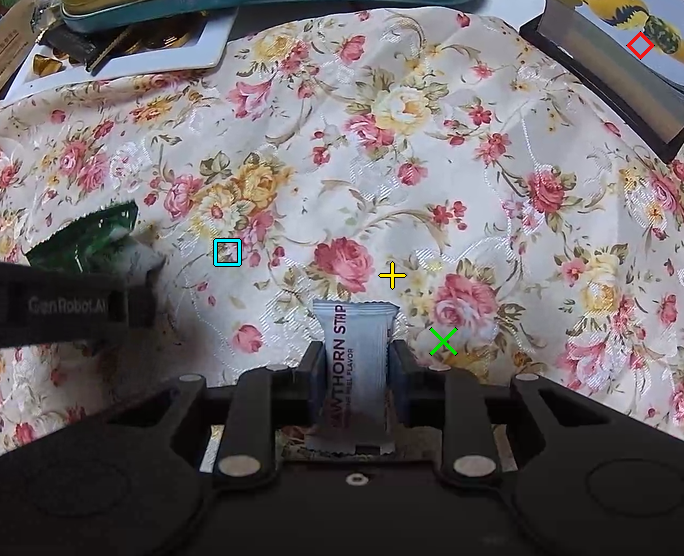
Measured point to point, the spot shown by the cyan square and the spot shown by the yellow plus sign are 81 mm apart.
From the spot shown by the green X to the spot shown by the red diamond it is 209 mm.
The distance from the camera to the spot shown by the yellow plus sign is 181 mm.
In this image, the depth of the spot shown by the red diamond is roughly 156 mm.
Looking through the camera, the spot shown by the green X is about 170 mm away.
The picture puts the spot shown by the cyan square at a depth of 193 mm.
